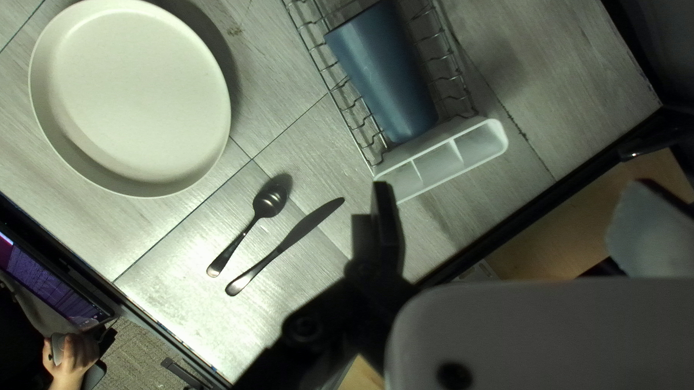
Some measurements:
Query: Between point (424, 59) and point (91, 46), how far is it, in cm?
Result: 42.3
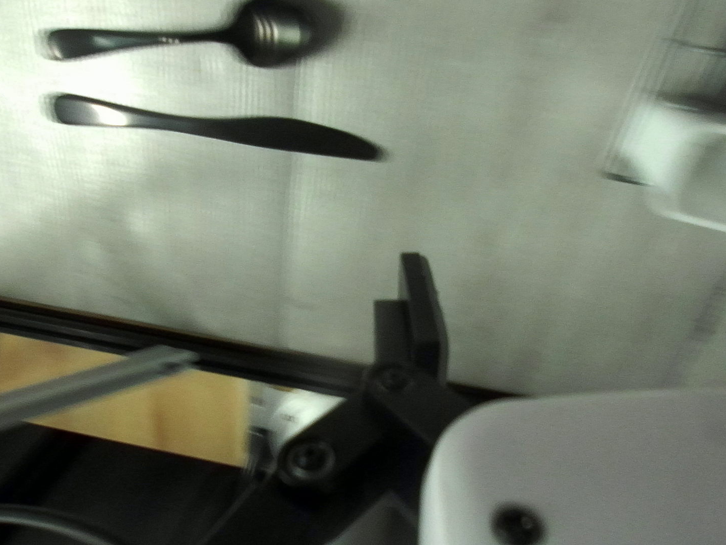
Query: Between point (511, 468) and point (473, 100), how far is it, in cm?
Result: 29.9
